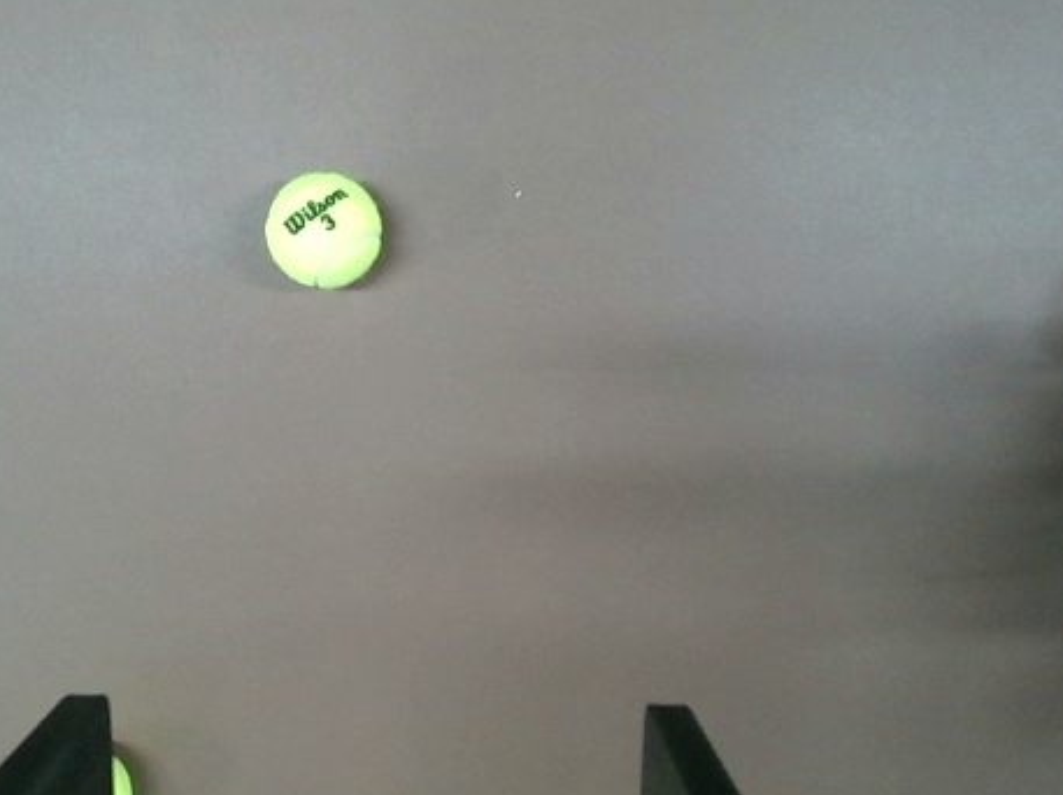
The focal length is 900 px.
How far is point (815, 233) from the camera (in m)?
0.577
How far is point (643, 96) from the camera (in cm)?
56.0
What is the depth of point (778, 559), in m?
0.615
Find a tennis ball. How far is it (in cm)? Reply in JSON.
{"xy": [322, 228], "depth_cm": 51.3}
